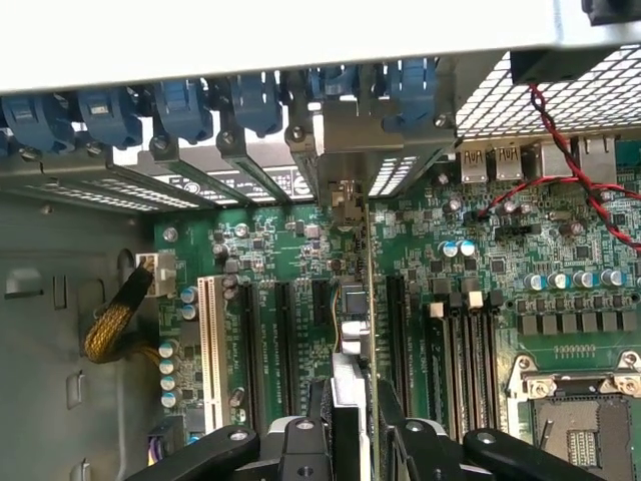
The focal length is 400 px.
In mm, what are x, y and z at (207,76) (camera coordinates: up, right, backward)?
(32, -21, -74)

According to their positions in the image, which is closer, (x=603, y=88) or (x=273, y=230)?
(x=603, y=88)

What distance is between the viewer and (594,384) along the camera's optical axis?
0.211 metres

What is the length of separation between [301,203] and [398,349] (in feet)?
0.318

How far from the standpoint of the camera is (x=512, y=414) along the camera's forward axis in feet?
0.698

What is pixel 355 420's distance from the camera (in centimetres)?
11.5

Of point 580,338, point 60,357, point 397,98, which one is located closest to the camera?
point 397,98

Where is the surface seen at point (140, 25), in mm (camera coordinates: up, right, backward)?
(41, -33, -73)

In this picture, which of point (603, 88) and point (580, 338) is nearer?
point (603, 88)

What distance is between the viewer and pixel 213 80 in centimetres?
10.9

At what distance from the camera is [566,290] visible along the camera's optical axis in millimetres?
214

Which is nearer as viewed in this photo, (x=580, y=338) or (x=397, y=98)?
(x=397, y=98)

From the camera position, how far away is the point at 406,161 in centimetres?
13.5

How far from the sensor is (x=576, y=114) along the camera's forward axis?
0.159m

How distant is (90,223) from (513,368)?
22.9 cm

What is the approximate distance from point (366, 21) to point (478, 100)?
0.082 metres

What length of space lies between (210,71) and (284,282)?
0.493 feet

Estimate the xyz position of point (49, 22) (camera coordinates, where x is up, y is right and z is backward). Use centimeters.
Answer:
(4.2, -5.1, -7.4)

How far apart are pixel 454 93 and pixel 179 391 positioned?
20.6 centimetres

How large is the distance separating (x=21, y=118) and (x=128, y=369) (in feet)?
0.474

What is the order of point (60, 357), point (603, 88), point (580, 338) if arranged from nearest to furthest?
point (603, 88), point (60, 357), point (580, 338)

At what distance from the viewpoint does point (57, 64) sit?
2.92 inches

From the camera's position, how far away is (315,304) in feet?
0.702
